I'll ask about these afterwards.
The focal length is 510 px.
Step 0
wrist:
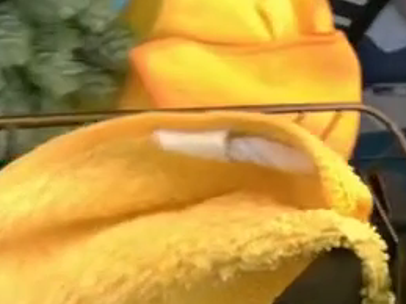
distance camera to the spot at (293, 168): 11.6 cm
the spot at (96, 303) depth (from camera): 11.4 cm
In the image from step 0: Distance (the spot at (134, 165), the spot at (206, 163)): 1.8 cm
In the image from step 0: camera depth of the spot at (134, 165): 13.1 cm
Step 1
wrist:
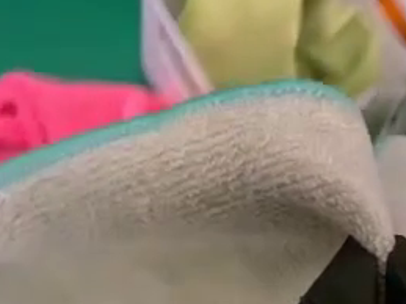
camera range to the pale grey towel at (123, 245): 12.0 cm
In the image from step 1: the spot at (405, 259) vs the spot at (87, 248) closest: The spot at (405, 259)
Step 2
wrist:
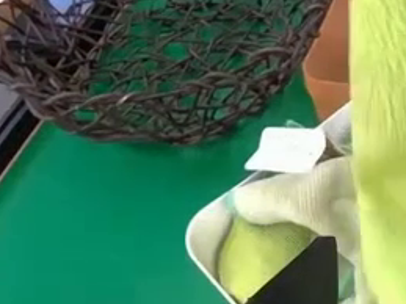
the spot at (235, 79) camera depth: 35.8 cm
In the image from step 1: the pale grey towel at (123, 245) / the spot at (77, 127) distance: 20.2 cm
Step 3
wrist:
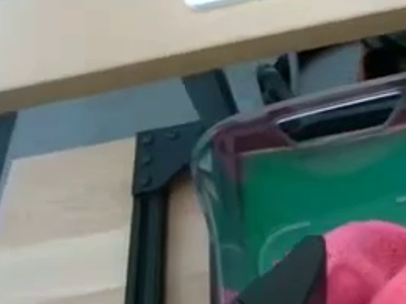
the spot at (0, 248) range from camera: 39.4 cm
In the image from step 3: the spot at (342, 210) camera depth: 35.1 cm
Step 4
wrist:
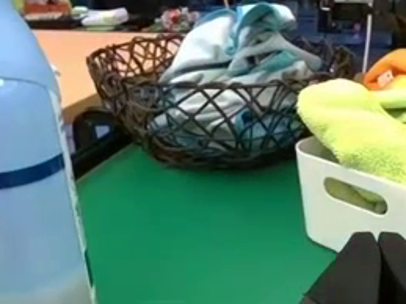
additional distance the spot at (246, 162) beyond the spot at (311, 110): 15.5 cm
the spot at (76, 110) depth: 77.7 cm
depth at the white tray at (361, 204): 36.6 cm
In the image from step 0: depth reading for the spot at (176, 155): 13.0 cm
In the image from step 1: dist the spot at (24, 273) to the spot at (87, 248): 1.6 cm
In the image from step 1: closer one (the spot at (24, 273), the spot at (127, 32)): The spot at (24, 273)
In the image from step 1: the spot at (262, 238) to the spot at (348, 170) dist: 2.7 cm
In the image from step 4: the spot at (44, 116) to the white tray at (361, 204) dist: 22.3 cm
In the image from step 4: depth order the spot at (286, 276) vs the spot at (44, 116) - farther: The spot at (286, 276)
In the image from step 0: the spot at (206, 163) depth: 12.8 cm
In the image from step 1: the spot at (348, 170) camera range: 10.1 cm
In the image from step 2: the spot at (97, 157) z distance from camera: 47.7 cm
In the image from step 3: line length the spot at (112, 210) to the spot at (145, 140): 6.3 cm
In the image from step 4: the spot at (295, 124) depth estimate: 55.1 cm
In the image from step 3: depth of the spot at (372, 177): 35.9 cm
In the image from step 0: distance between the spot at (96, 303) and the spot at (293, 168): 5.2 cm
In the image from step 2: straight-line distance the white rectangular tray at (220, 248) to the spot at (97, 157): 20.2 cm
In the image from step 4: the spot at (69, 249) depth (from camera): 28.9 cm
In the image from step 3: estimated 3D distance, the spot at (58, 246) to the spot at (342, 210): 20.0 cm
